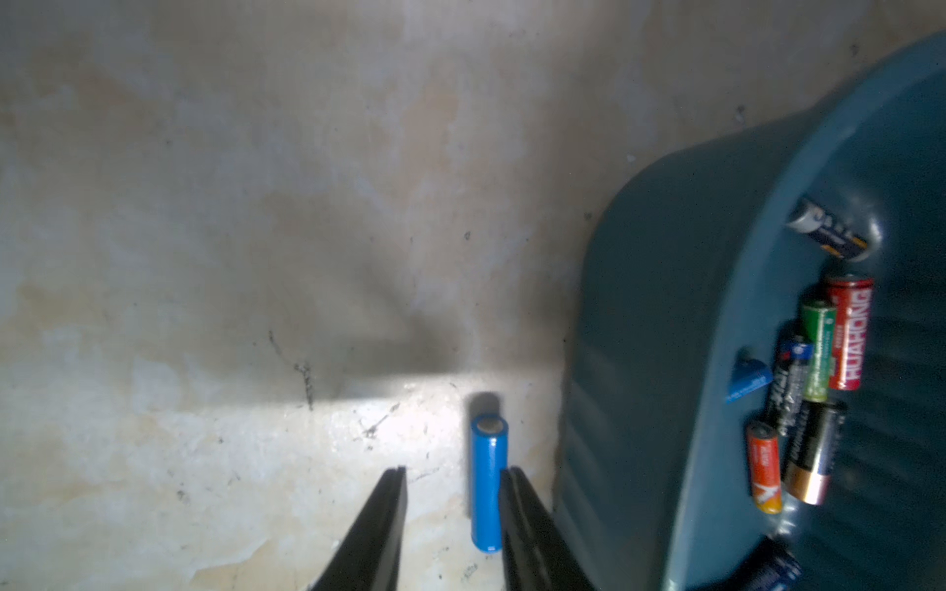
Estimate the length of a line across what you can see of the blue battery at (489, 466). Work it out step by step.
Actual span ≈ 5.0 cm
Edge pixels: (489, 413), (489, 553)
Span in the image = 553 − 413 = 140 px
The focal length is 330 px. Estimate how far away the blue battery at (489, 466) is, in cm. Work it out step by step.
Distance from the camera = focal length × actual span ÷ span in the image = 330 × 5.0 ÷ 140 = 11.8 cm
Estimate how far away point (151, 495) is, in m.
0.109
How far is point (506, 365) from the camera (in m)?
0.124
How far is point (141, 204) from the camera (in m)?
0.091
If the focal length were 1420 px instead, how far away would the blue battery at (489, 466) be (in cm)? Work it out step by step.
Distance from the camera = focal length × actual span ÷ span in the image = 1420 × 5.0 ÷ 140 = 50.7 cm
